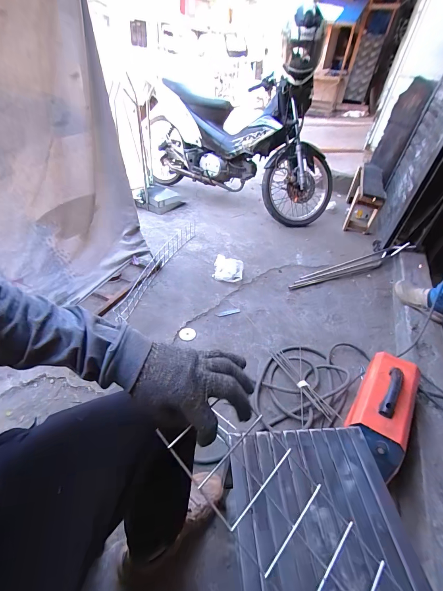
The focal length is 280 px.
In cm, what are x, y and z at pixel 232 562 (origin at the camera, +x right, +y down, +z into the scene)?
(2.7, 62.9, 66.1)

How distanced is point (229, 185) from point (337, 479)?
2.22 meters

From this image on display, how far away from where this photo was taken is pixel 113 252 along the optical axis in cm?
137.6

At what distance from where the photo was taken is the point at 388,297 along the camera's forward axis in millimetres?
1513

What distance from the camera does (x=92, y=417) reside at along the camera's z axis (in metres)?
0.45

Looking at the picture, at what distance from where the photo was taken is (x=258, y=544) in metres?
0.40

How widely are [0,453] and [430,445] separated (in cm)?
104.6

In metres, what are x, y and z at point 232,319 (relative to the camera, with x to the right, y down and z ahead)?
(0.053, 0.111, 1.320)

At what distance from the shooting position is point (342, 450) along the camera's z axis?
50.2 centimetres

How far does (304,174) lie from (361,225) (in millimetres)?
584

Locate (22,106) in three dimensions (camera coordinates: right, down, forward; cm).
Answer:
(-61.3, -58.4, 86.7)

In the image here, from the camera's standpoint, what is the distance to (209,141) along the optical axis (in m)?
2.10

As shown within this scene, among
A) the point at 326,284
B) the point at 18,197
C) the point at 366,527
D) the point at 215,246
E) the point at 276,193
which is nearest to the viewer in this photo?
the point at 366,527

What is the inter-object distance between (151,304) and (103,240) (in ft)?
1.26

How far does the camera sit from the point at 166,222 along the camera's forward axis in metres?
1.98

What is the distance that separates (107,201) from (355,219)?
176.6 centimetres

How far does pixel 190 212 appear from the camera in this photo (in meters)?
2.17

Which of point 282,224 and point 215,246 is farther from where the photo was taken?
point 282,224

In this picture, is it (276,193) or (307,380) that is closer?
(307,380)

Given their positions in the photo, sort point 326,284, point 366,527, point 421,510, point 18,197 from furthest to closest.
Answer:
point 326,284 > point 18,197 > point 421,510 > point 366,527

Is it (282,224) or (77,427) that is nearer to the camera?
(77,427)

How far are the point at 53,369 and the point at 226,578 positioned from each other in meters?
0.81

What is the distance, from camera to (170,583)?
0.61 m
